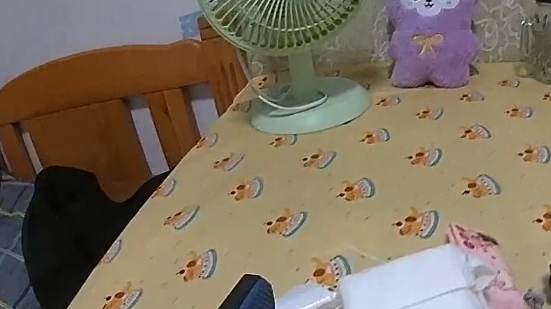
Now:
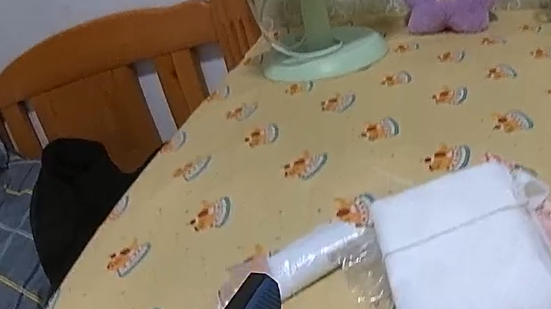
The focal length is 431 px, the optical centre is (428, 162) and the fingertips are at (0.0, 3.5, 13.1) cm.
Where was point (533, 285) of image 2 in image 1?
out of view
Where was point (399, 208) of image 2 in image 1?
[364, 284]
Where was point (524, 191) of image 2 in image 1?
[473, 274]
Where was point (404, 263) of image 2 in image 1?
out of view
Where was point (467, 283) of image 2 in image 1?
out of view
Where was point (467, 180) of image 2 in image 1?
[424, 261]
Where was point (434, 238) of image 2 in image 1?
out of view
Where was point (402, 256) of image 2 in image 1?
out of view
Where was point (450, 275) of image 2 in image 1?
out of view
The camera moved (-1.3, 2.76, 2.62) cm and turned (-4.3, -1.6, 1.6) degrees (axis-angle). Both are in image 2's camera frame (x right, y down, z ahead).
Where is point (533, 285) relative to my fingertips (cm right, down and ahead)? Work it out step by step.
In image 1: out of view, so can't triangulate
Depth by eye ≈ 16.1 cm
Right of the camera ≈ 4.1 cm
Down from the camera ≈ 4.8 cm
From the fingertips = (right, down, depth) − fingertips = (4.1, 4.8, 16.1) − (0.0, 3.5, 13.1) = (4.1, 1.3, 3.0) cm
Between the fingers? no
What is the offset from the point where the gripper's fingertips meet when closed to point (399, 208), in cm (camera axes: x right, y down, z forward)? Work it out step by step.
In image 1: (364, 284)
Lens distortion: too large to triangulate
Depth by eye ≈ 19.6 cm
Right of the camera = (x − centre x) × depth / focal length = (399 − 428) × 19.6 / 431 = -1.3 cm
Down from the camera = (y − centre y) × depth / focal length = (208 − 162) × 19.6 / 431 = 2.1 cm
From the fingertips = (right, down, depth) − fingertips = (-1.3, 2.1, 19.6) − (0.0, 3.5, 13.1) = (-1.3, -1.4, 6.5) cm
Between the fingers? no
